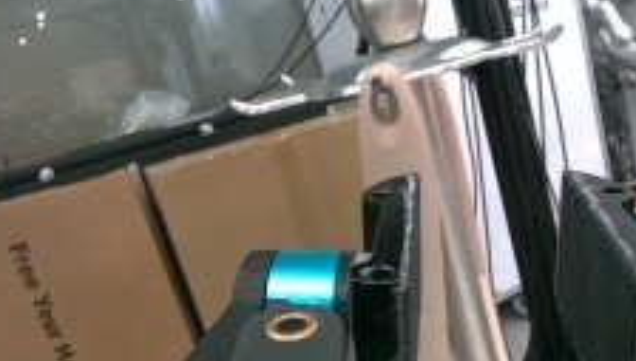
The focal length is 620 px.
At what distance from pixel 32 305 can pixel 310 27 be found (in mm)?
1498

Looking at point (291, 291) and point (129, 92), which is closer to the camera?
point (291, 291)

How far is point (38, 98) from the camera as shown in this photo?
7.704 ft

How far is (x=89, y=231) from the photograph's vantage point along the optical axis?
5.642 feet

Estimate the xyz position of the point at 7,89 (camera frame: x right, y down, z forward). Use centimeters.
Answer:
(-103.1, -30.4, 231.5)

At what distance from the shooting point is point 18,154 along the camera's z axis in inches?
91.82

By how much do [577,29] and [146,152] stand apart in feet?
5.793

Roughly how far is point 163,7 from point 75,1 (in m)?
0.292

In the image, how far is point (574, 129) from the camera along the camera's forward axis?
2244 millimetres

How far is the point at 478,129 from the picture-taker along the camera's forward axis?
4.477ft

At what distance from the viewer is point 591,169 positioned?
7.526 feet

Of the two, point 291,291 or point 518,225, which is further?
point 518,225

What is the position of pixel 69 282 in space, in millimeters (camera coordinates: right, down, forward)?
(-625, 265, 1712)

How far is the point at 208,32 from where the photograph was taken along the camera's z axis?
254.5 centimetres

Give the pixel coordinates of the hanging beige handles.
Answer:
(438, 333)

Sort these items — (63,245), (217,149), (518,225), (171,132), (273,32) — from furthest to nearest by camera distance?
(273,32), (217,149), (63,245), (518,225), (171,132)

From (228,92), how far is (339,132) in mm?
738

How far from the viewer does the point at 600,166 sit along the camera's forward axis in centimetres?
230.9
